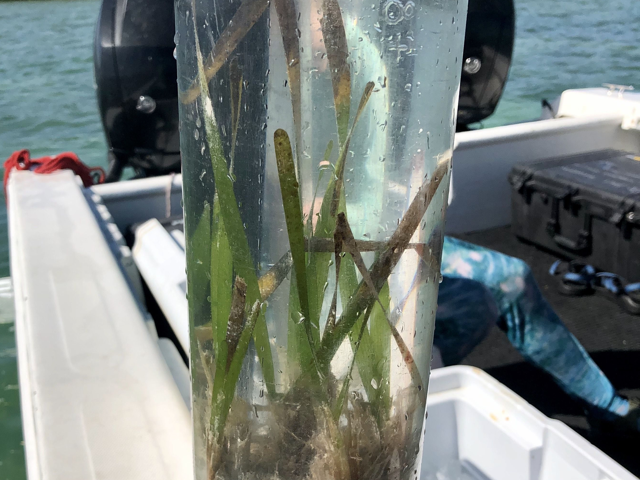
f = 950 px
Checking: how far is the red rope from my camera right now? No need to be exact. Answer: 9ft
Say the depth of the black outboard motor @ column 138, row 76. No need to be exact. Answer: 10ft
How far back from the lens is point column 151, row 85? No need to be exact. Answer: 10ft
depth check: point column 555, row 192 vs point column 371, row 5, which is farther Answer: point column 555, row 192
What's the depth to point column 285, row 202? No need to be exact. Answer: 3ft
